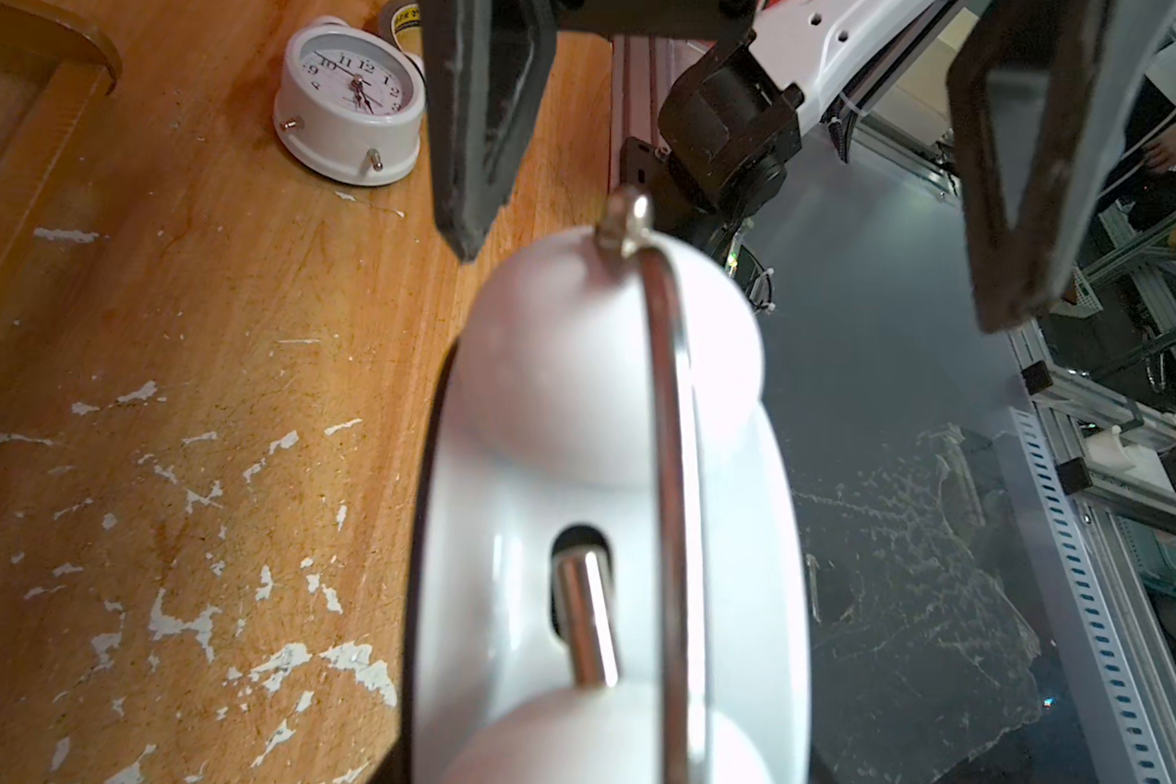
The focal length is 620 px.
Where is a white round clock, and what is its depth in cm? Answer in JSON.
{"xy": [349, 106], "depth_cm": 36.9}
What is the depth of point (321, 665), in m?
0.272
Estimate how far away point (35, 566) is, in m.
0.244
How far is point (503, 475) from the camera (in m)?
0.071
